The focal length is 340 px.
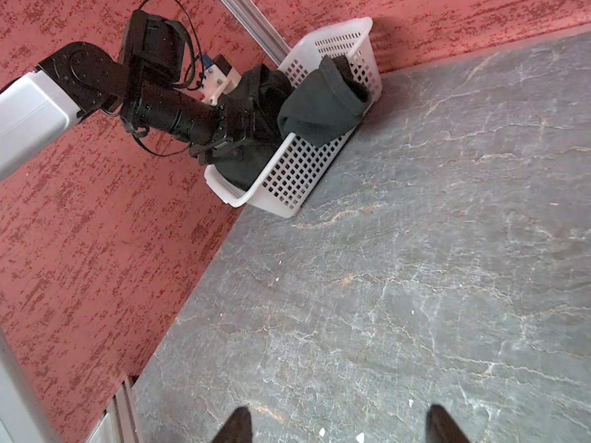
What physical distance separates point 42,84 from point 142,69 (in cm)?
10.7

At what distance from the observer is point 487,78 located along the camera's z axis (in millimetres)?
433

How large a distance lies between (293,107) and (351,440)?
1.276 feet

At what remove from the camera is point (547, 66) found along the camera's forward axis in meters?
0.373

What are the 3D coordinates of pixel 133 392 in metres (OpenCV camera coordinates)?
(-0.309, 0.312, 0.695)

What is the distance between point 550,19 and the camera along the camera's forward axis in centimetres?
40.7

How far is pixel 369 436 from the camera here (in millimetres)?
307

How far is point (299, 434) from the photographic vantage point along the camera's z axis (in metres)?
0.365

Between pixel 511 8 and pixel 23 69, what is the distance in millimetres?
747

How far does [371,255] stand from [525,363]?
0.204m

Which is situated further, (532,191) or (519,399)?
(532,191)

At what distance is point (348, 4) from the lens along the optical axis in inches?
23.24

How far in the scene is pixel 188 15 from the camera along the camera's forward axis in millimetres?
719

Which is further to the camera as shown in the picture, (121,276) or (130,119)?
(121,276)

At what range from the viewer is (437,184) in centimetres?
40.4

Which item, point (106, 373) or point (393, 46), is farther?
point (106, 373)

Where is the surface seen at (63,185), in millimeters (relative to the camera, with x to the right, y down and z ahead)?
(-403, -57, 657)

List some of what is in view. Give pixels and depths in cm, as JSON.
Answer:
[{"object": "basket", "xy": [299, 174], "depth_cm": 56.0}]
